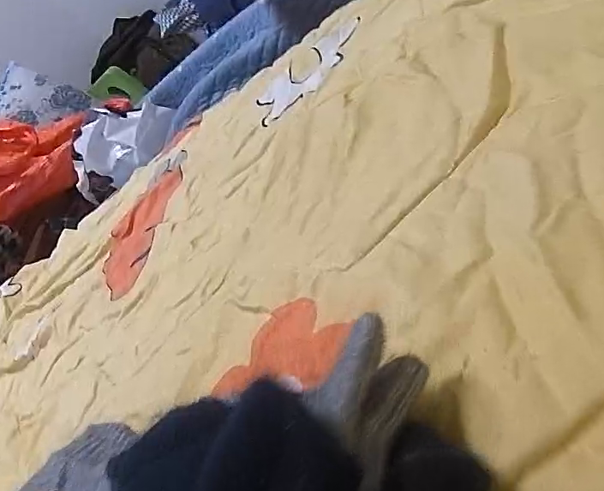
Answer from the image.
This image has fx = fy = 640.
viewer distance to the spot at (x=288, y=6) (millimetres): 755
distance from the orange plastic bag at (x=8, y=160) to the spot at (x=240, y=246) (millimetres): 792
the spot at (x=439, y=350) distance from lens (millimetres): 177
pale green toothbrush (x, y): Not in frame.
